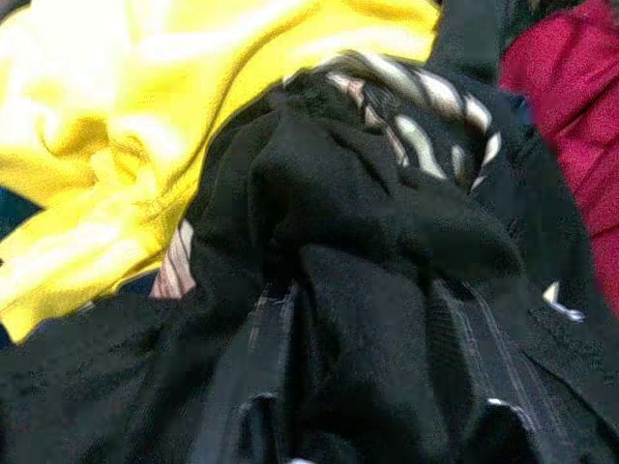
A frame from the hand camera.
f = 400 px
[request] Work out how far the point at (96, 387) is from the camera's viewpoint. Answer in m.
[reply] 0.090
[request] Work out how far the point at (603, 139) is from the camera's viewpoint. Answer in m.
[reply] 0.127
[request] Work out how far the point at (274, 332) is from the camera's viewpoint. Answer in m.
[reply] 0.077
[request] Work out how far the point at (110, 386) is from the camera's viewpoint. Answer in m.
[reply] 0.091
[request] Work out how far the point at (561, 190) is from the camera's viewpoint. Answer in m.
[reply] 0.121
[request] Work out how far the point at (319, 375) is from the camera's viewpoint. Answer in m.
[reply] 0.076
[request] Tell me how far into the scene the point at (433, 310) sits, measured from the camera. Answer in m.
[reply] 0.085
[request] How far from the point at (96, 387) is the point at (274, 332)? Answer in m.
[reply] 0.047
